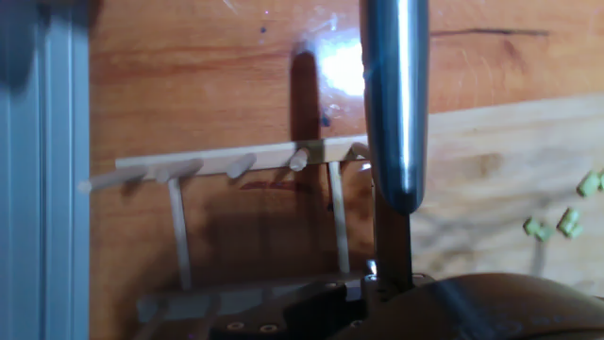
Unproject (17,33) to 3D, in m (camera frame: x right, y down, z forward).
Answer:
(-0.224, -0.107, 0.328)

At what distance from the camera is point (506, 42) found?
337 mm

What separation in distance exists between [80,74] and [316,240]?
0.226m

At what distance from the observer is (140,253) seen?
13.58 inches

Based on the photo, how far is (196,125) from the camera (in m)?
0.338

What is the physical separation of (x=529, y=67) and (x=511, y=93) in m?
0.025

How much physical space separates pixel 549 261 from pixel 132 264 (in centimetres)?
33.0

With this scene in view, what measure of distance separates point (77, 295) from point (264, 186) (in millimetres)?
174

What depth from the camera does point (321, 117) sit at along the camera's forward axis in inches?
13.33

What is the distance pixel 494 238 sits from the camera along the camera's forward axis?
33.3 cm

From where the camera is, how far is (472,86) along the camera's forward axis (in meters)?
0.340

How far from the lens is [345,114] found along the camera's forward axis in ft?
1.111

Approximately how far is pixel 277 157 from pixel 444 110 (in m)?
0.137

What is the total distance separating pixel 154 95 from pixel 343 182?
6.47 inches

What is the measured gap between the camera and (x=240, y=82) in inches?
13.21

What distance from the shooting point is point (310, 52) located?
13.16 inches

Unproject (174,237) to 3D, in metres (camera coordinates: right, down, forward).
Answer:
(-0.108, 0.053, 0.344)

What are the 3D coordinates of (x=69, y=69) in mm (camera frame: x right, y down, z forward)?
(-184, -79, 332)
